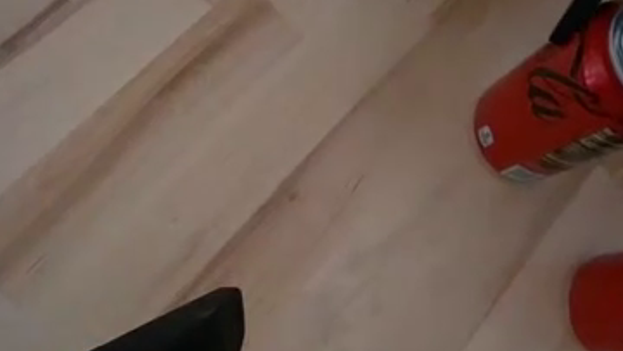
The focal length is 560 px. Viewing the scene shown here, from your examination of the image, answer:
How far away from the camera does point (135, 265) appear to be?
0.289 m

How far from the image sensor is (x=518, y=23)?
1.173 ft

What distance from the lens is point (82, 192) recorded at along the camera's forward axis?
29.2cm

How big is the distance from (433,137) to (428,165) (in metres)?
0.017

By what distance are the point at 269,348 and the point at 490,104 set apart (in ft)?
0.588

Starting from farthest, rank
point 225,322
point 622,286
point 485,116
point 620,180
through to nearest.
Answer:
point 620,180
point 485,116
point 622,286
point 225,322

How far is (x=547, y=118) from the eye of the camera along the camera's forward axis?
26.2 centimetres

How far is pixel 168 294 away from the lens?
0.944ft

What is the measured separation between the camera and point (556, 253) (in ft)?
1.074

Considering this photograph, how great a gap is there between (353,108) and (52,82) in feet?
0.504

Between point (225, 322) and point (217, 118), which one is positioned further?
point (217, 118)

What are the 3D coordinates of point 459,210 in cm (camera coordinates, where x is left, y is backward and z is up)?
(-8.8, -32.3, -2.0)

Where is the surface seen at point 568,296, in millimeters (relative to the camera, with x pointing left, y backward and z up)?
(-157, -321, -74)

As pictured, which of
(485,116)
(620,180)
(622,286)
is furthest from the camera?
(620,180)

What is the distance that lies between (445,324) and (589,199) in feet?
0.419

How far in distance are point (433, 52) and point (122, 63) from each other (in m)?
0.175

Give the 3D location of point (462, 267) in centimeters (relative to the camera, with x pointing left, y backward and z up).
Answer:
(-8.8, -31.6, -5.3)

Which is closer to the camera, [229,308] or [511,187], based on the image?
[229,308]

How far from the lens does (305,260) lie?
302 mm

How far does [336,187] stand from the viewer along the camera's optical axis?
31.4 centimetres

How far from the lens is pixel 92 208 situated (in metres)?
0.291

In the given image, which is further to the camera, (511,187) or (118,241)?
(511,187)

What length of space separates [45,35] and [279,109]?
0.120 meters
